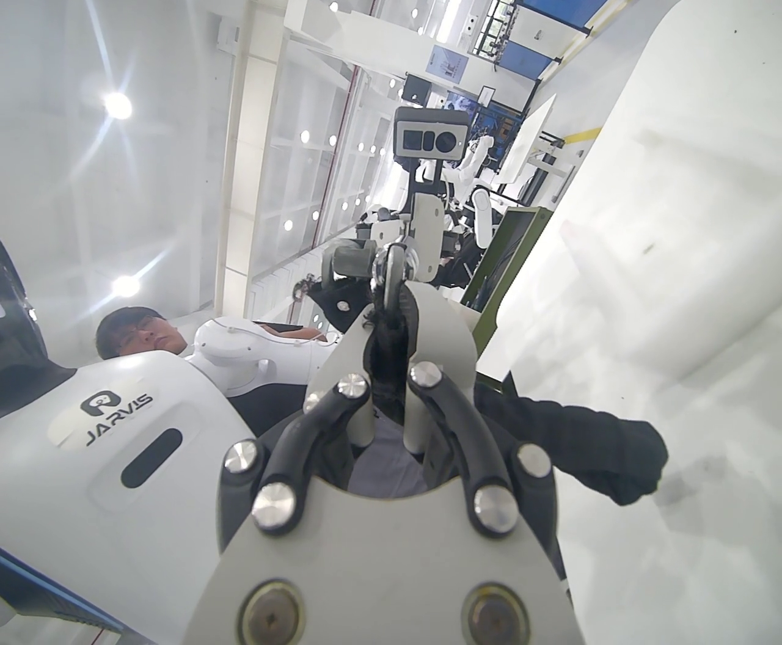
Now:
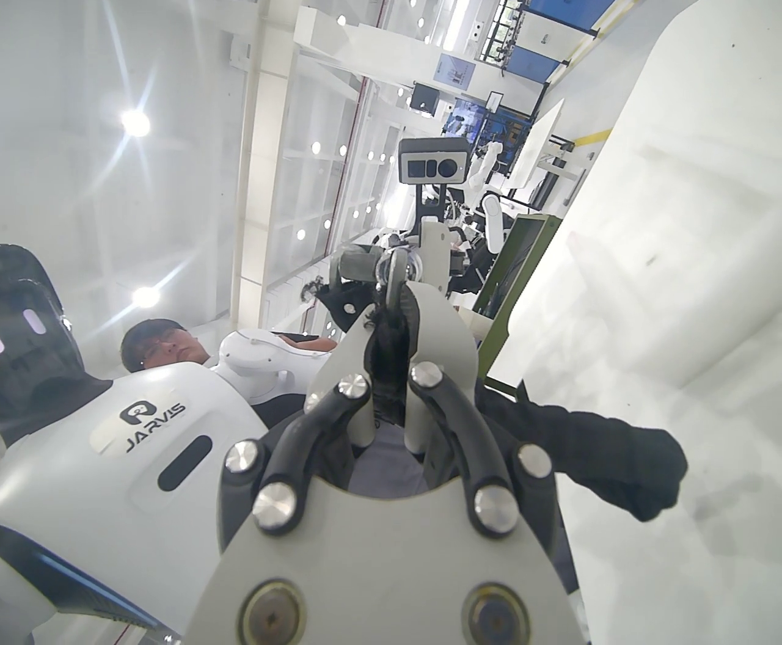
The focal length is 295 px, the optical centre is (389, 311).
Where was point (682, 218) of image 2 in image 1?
[681, 204]
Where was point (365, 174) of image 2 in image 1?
[355, 165]
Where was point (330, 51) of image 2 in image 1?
[321, 38]
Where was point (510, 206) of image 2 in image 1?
[499, 202]
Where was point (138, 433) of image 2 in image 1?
[100, 426]
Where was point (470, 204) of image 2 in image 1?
[459, 198]
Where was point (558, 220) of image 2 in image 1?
[549, 212]
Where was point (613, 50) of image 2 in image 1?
[605, 48]
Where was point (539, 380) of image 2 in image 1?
[528, 370]
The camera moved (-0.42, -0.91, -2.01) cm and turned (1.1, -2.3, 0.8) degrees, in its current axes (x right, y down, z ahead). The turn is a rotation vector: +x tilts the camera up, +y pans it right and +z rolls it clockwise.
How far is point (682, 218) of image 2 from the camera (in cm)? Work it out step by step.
Same point in image 1: (681, 204)
Lens distortion: too large to triangulate
Depth ≈ 25.5 cm
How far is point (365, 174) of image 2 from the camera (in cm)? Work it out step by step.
Same point in image 1: (355, 165)
Lens distortion: small
With the camera's turn undone = (355, 165) rotated by (-1.1, 2.3, -0.8) degrees = (365, 173)
Disparity in y = 173 - 174 = -1 px, too small to triangulate
Depth ≈ 592.7 cm
